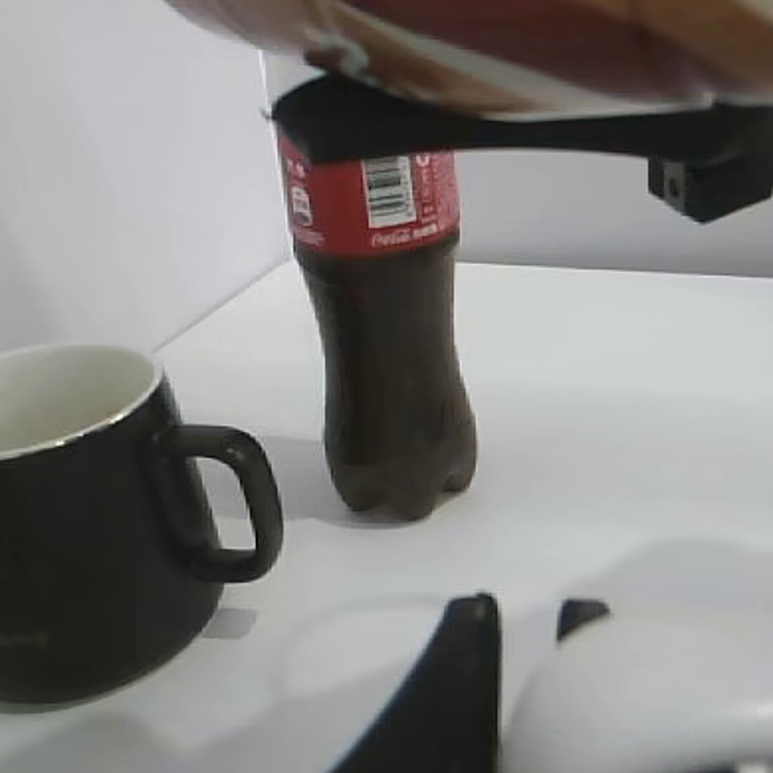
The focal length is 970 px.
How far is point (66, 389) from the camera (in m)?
0.34
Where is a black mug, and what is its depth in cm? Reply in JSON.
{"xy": [50, 510], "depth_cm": 28.1}
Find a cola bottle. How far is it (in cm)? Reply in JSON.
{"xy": [381, 322], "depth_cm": 34.9}
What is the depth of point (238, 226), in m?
0.62
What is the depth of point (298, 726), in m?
0.29
